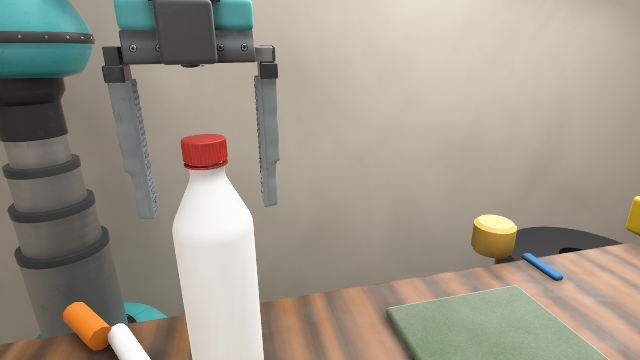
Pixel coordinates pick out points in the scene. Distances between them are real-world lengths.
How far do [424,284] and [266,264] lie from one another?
0.798 m

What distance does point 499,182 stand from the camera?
1302mm

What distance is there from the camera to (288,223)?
45.56 inches

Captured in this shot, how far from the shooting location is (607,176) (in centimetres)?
141.6

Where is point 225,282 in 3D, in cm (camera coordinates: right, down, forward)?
(-6.7, 7.3, 26.2)

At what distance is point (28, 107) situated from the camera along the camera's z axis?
0.621 metres

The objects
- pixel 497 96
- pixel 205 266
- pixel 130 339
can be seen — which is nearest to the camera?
pixel 205 266

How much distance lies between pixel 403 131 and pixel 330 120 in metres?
0.240

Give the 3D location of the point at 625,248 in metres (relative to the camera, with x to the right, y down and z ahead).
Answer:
(0.442, 0.099, 0.536)

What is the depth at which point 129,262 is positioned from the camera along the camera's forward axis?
107.5 cm

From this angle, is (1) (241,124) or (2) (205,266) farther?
(1) (241,124)

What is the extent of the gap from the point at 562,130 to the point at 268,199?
53.32 inches

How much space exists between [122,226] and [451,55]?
1075 millimetres

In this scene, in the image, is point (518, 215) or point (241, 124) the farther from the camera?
point (518, 215)

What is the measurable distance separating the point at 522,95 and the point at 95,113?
4.145 feet

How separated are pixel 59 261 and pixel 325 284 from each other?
2.603ft

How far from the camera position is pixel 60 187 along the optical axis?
26.59 inches

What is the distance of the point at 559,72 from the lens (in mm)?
1217

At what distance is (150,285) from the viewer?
1113mm

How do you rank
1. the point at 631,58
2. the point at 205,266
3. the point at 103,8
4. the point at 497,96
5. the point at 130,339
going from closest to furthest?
the point at 205,266 → the point at 130,339 → the point at 103,8 → the point at 497,96 → the point at 631,58

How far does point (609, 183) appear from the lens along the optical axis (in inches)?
56.32

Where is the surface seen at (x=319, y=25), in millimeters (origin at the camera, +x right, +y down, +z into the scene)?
(-1, -414, 991)

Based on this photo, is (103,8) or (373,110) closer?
(103,8)
